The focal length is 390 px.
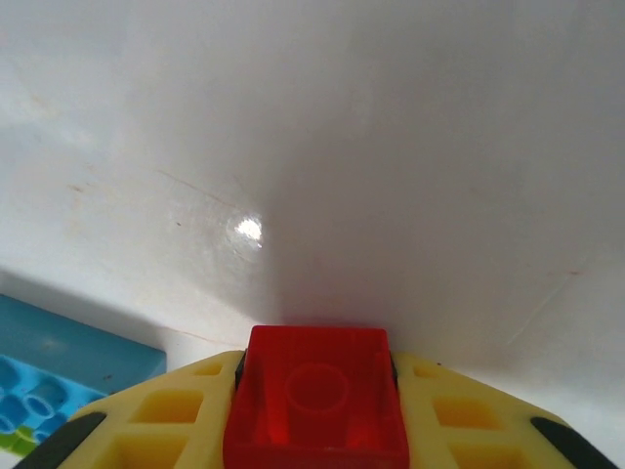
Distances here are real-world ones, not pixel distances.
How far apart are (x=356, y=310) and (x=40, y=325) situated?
9.8 cm

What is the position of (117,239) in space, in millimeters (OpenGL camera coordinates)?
(-52, -1, -102)

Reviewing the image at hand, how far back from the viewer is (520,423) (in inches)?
2.38

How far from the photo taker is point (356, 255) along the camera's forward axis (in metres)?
0.087

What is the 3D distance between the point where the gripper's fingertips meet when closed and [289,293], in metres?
0.020

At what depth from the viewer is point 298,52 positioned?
0.232ft

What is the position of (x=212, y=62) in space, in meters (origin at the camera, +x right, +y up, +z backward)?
(-0.019, 0.034, -0.075)

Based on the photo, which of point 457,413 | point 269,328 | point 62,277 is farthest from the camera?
point 62,277

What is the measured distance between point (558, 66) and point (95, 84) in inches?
3.57

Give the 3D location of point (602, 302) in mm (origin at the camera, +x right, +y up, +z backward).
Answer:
(60, -14, -78)

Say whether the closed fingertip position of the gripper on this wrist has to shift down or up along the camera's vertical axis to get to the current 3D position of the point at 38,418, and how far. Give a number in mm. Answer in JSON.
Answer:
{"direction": "down", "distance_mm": 23}

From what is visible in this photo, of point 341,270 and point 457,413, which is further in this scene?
point 341,270

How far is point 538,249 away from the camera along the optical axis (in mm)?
76

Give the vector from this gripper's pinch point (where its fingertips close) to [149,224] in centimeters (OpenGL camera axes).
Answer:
(-4.2, 3.6, -0.3)

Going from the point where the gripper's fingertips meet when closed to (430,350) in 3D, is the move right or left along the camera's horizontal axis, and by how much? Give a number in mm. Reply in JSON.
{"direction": "right", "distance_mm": 28}

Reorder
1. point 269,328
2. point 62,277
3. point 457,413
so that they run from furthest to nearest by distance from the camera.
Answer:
point 62,277, point 269,328, point 457,413

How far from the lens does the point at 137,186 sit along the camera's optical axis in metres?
0.093

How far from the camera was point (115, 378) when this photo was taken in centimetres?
10.8

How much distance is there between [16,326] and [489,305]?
13.3 centimetres

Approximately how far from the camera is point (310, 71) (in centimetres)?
7.2

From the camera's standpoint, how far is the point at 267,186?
84 millimetres

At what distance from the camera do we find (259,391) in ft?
0.240

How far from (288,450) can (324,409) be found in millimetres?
11

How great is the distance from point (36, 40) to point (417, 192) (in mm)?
88

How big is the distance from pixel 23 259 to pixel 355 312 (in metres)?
0.100

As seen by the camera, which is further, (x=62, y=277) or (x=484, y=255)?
(x=62, y=277)

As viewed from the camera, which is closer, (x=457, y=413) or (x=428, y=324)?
(x=457, y=413)
